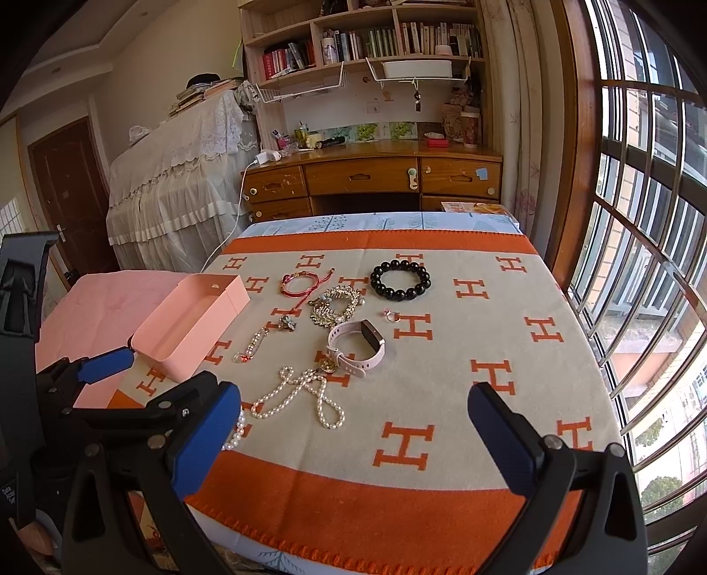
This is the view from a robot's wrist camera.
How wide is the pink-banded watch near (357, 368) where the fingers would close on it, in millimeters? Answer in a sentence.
The estimated width of the pink-banded watch near (357, 368) is 57 mm.

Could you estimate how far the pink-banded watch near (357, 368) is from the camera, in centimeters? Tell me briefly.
The depth of the pink-banded watch near (357, 368) is 27 cm.

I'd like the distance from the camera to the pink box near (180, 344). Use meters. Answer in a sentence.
From the viewpoint of this photo, the pink box near (180, 344) is 0.28 m away.

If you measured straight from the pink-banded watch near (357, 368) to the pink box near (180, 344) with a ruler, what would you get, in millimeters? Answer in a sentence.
The distance of the pink-banded watch near (357, 368) from the pink box near (180, 344) is about 218 mm.

